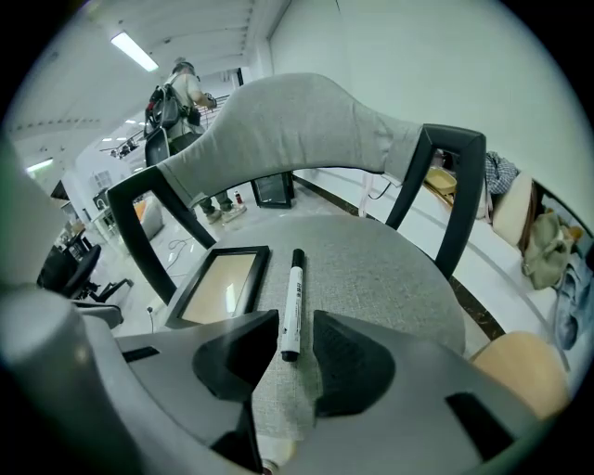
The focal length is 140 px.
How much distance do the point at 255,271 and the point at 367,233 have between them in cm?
20.6

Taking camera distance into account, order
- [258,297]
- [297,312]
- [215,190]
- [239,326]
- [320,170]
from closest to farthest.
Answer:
[239,326] → [297,312] → [258,297] → [215,190] → [320,170]

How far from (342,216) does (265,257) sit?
20.1cm

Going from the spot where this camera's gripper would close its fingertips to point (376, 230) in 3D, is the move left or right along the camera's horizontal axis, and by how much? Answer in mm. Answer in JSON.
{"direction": "right", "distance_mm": 160}

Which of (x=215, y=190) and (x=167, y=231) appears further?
(x=167, y=231)

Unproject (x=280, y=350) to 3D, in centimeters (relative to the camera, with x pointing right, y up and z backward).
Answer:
(-1.6, -10.5, -11.4)

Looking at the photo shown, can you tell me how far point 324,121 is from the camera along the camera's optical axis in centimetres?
27.0

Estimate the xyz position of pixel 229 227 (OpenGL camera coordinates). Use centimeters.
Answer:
(-61.6, 11.5, -120.4)

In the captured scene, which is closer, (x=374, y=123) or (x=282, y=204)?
(x=374, y=123)

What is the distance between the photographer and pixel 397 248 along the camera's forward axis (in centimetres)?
20.6

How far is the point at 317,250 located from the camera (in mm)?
225

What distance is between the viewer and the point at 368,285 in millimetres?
161

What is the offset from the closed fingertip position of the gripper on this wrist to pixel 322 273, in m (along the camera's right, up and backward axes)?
(0.041, 0.009, -0.079)

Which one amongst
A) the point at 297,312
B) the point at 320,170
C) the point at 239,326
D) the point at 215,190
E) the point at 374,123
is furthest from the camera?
the point at 320,170

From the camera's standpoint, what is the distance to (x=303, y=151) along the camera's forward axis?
0.325 metres

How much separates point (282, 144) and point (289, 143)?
17 millimetres

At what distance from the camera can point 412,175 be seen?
0.659 feet

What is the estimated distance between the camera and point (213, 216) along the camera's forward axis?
1.336 meters

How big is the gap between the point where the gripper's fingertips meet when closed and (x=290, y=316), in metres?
0.033

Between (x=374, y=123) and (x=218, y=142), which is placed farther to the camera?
(x=218, y=142)

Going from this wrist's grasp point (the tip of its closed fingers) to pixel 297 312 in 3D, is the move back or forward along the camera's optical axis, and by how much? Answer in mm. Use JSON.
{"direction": "forward", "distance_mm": 28}

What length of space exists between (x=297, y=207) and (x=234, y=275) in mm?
1205

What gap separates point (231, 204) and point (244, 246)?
1240 millimetres

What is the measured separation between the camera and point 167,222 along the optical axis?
162.7 centimetres

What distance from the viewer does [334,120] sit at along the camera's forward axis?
0.260 metres

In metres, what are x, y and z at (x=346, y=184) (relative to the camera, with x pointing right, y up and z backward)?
(0.379, 0.435, -1.014)

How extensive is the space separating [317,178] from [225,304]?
4.790 feet
